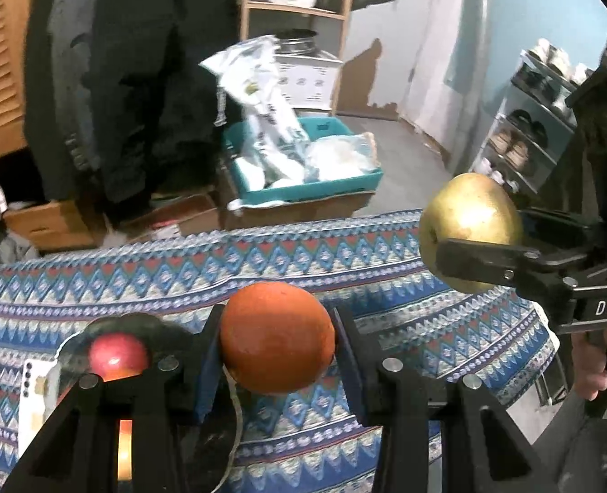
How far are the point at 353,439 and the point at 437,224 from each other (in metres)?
0.26

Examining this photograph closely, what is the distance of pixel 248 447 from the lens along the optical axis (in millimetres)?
231

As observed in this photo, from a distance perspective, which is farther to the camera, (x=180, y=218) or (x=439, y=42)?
(x=439, y=42)

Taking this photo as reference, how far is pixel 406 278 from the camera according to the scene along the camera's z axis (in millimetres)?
438

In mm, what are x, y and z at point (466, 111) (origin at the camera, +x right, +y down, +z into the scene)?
(930, -736, 1222)

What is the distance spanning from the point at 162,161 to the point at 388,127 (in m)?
1.57

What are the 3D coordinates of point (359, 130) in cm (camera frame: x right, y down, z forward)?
(35.1, -69.6, 156.0)

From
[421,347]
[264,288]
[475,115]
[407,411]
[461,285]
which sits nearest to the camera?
[407,411]

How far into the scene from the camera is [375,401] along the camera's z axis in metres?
0.07

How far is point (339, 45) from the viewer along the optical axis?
631mm

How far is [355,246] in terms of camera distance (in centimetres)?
44.2

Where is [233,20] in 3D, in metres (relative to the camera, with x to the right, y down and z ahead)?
(-0.153, -0.541, 0.485)

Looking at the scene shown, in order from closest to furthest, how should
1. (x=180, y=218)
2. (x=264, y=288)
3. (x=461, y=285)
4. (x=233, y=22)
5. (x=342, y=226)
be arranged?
(x=264, y=288) → (x=461, y=285) → (x=342, y=226) → (x=233, y=22) → (x=180, y=218)

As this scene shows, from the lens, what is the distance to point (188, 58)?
1.343ft

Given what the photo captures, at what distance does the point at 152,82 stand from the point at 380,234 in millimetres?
495

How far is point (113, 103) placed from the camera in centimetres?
34.3

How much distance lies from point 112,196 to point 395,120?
1.89m

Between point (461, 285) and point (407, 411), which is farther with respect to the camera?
point (461, 285)

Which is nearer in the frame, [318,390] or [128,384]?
[128,384]

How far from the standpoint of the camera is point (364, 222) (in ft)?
1.51

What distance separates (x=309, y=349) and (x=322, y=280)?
1.019 ft

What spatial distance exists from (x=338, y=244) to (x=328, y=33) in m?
0.86

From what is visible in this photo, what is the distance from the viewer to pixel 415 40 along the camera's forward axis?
4.322 feet
